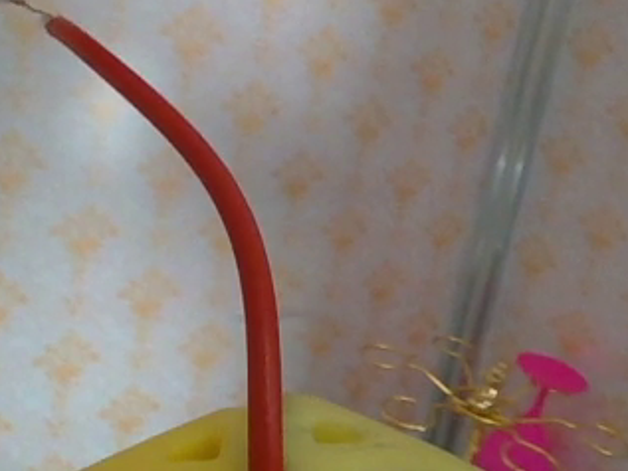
Which is the more faraway one, point [464, 24] or point [314, 454]?
Point [464, 24].
Is it more than 91 centimeters from the camera to point [224, 4]? (Y/N)
N.
How far from point [52, 345] is point [474, 242]? No need to be exact.
~50 centimeters.
Point [474, 242] is it farther from camera than point [52, 345]? (Y/N)
Y.
How much distance lies between point [314, 454] and point [537, 185], point to point? No need to be exact.
~87 centimeters.
Work out how far point [533, 301] is from the camera's viewpoint. No need to be exact.
~92 centimeters.
What's the depth to point [537, 185]? No need to be exact.
~90 centimeters.
